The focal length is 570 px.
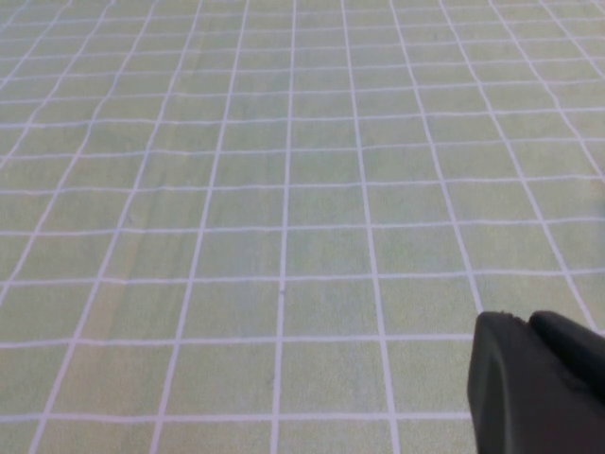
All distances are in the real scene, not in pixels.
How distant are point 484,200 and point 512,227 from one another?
2.7 centimetres

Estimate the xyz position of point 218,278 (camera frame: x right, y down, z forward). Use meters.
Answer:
(-0.042, 0.023, 0.299)

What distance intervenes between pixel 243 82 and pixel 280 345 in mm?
264

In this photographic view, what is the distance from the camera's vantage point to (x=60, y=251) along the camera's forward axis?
0.319 metres

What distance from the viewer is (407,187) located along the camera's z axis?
1.147 ft

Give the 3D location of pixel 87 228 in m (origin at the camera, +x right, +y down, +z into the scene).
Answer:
(-0.123, -0.004, 0.333)

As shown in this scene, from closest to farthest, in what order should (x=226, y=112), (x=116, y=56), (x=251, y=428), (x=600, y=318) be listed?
(x=251, y=428) < (x=600, y=318) < (x=226, y=112) < (x=116, y=56)

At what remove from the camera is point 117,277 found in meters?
0.302

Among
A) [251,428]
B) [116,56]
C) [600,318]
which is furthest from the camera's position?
[116,56]

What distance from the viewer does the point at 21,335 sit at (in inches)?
10.86

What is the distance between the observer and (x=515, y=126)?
1.296 feet

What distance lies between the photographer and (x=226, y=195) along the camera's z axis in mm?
351

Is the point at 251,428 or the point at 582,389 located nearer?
the point at 582,389

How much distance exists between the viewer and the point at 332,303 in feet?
0.927

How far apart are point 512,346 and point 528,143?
1.041 ft

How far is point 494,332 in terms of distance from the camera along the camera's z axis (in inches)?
3.99

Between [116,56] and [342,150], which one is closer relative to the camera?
[342,150]

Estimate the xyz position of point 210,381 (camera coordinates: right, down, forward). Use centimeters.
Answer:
(-3.9, 6.5, 25.2)

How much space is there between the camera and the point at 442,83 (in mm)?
446

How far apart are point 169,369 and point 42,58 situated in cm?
37.1

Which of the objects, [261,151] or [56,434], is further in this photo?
[261,151]

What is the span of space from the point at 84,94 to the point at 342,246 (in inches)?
10.54

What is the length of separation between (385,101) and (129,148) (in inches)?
7.44
